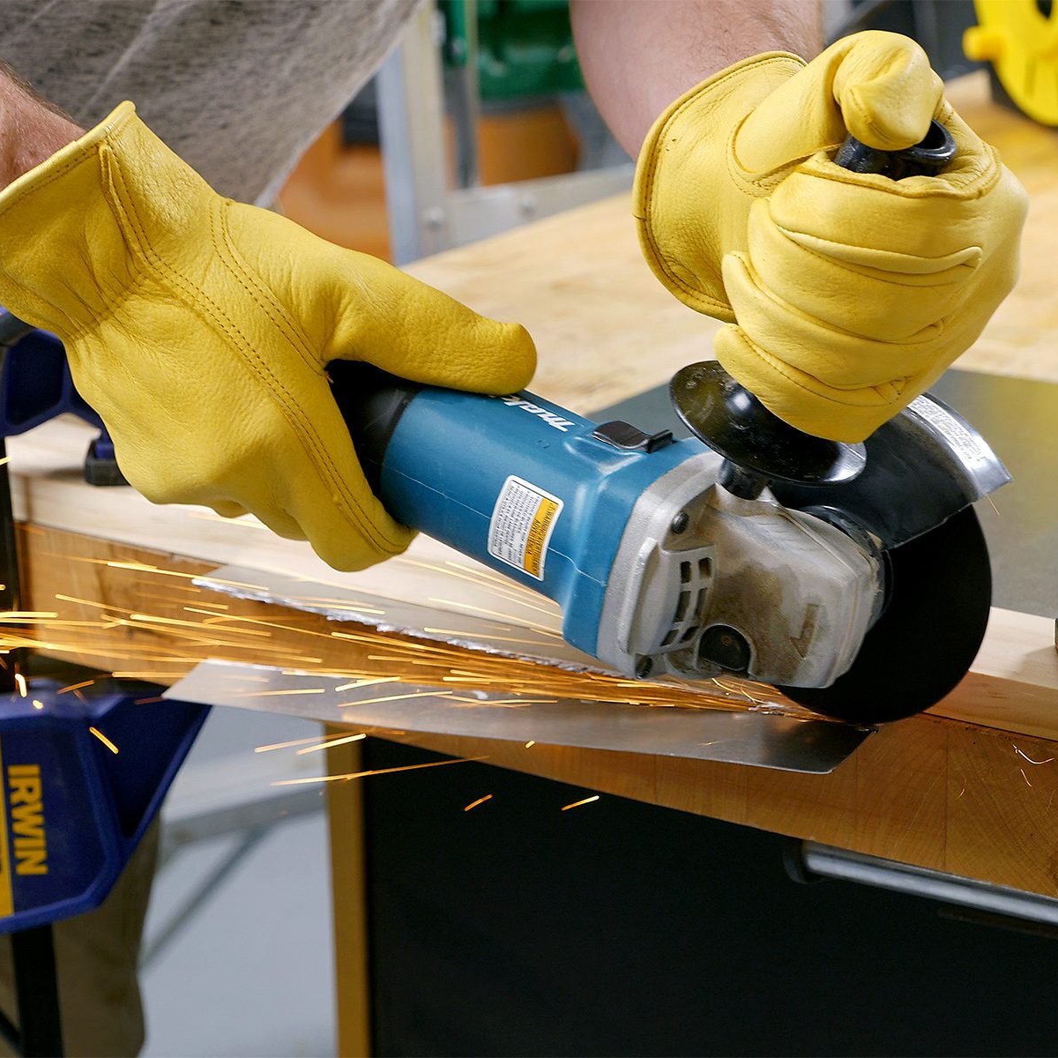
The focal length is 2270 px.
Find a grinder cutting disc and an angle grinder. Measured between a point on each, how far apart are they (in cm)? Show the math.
Grinder cutting disc: at (916, 629), depth ≈ 82.8 cm
Angle grinder: at (711, 522), depth ≈ 79.9 cm
Gap across the image ≈ 8.5 cm
Depth gap = 82.8 - 79.9 = 2.9 cm
Total distance = √(gap across the image² + depth gap²) = √(8.5² + 2.9²) = 9.0 cm
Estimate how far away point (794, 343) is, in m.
0.74
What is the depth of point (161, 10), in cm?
108.0
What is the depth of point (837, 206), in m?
0.71
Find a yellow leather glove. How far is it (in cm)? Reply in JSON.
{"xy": [220, 331], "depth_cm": 81.8}
